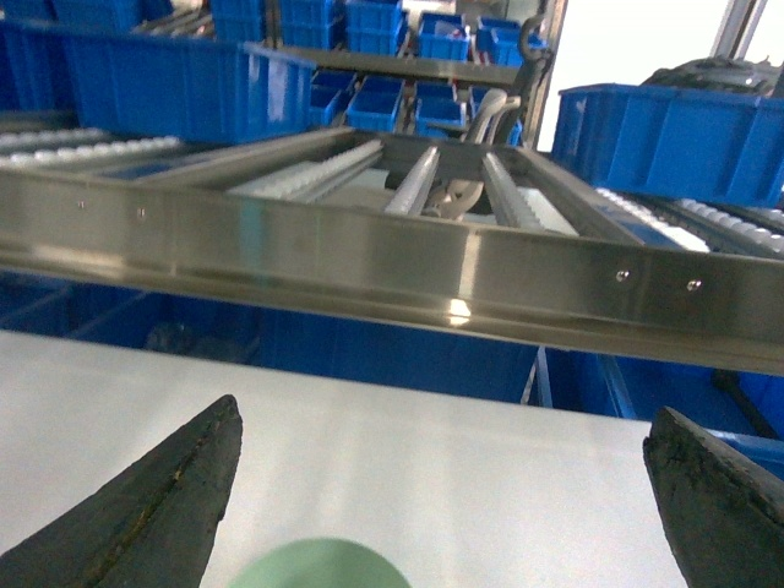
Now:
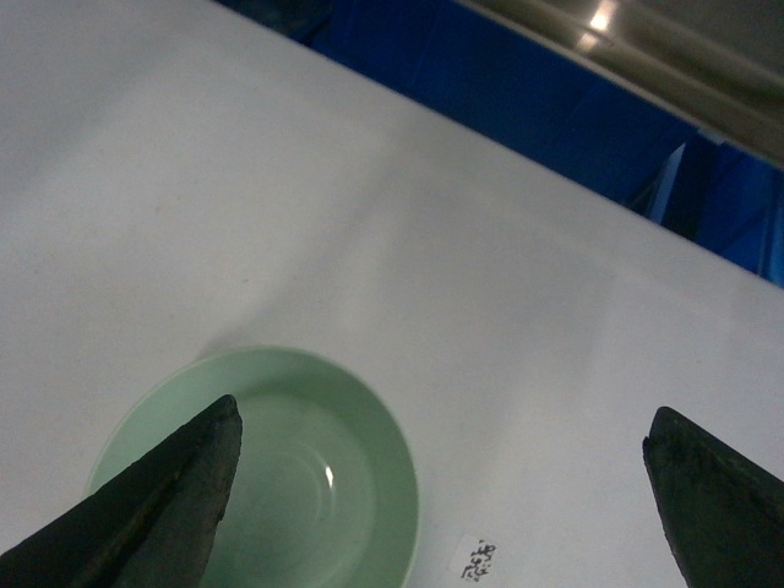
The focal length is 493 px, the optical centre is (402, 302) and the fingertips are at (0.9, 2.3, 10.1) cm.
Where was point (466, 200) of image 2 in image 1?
[396, 428]
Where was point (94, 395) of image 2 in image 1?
out of view
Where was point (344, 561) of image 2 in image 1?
out of view
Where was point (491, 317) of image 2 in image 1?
[439, 498]
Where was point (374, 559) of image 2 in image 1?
out of view
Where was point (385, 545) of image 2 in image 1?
out of view
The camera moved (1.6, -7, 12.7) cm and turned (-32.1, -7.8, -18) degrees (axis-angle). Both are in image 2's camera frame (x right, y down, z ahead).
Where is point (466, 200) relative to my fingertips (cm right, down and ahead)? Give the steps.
Match in image 1: (396, 428)
Lens distortion: small
Without the rotation = (396, 428) rotated by (32.1, 7.8, 18) degrees = (470, 151)
Parallax in y = 151 − 200 = -49 px
Pixels from centre = 151 − 302 = -151 px
Depth = (focal length × move down − pixels from centre × move ahead) ÷ parallax = (493 × (-7) − (-151) × 12.7) ÷ (-49) = (-3451 − (-1917.7)) ÷ (-49) = -1533.3 ÷ (-49) = 31.3 cm
Right of the camera = (x − centre x) × depth ÷ focal length = (466 − 402) × 31.3 ÷ 493 = 4.1 cm
Down from the camera = (y − centre y) × depth ÷ focal length = (200 − 302) × 31.3 ÷ 493 = -6.5 cm
From the fingertips = (right, down, depth) − fingertips = (4.1, -6.5, 31.3) − (0.9, 2.3, 10.1) = (3.2, -8.8, 21.2) cm
Between the fingers? no
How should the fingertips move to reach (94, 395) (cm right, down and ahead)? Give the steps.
Match in image 1: out of view, so can't triangulate
Depth ≈ 22.0 cm
Right of the camera ≈ -13.9 cm
Down from the camera ≈ 4.2 cm
From the fingertips = (right, down, depth) − fingertips = (-13.9, 4.2, 22.0) − (0.9, 2.3, 10.1) = (-14.8, 1.9, 11.9) cm
Between the fingers? no
